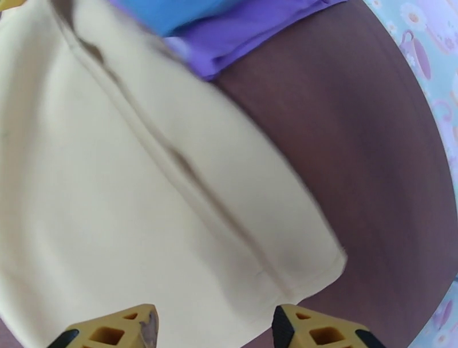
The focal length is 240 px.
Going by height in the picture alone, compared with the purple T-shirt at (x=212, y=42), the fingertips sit lower.
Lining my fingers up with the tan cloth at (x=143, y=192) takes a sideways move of 0.05 meters left.
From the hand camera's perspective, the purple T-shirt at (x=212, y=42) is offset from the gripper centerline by 0.11 meters up.
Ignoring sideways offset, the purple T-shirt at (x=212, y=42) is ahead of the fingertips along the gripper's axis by 0.09 meters.
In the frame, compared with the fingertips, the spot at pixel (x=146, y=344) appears lower.
